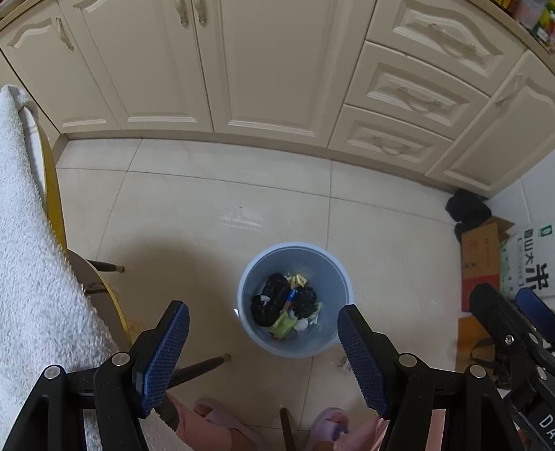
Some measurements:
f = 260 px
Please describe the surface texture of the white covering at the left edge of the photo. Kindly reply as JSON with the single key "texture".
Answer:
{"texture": "rough and nubbly"}
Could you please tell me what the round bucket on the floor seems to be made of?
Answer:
Plastic, it seems
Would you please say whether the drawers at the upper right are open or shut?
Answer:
The drawers are shut.
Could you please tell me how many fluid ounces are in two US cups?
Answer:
16 fluid ounces
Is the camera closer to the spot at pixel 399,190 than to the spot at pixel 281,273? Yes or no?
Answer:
No
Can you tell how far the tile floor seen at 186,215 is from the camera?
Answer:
About 79.1 cm
